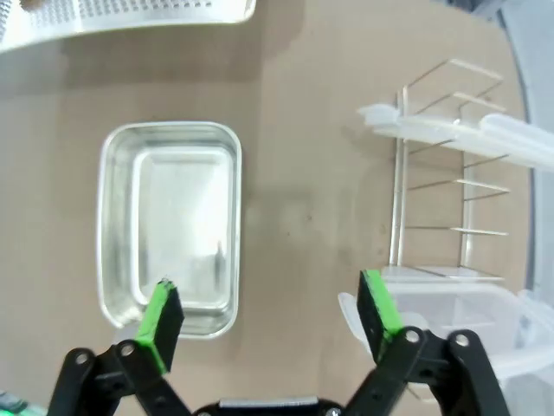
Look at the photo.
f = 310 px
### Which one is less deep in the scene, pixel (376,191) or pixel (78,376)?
pixel (78,376)

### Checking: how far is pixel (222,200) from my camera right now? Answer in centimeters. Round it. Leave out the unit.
31

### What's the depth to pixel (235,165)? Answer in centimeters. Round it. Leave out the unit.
31

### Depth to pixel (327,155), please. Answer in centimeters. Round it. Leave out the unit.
32

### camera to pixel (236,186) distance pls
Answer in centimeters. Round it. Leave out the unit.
30

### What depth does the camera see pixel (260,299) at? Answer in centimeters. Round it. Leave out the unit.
30

